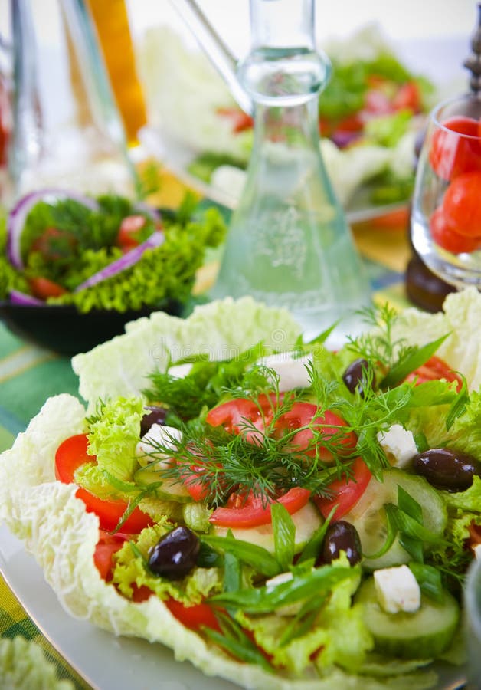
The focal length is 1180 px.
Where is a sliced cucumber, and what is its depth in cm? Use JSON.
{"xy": [266, 533], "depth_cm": 47.6}
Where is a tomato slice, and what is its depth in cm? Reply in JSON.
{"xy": [256, 508], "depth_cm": 47.8}
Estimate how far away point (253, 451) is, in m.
0.501
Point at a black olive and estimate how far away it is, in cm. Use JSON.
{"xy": [175, 553], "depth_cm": 46.2}
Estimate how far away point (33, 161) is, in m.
0.836
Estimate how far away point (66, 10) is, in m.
0.798
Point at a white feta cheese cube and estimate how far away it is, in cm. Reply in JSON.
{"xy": [289, 369], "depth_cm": 53.3}
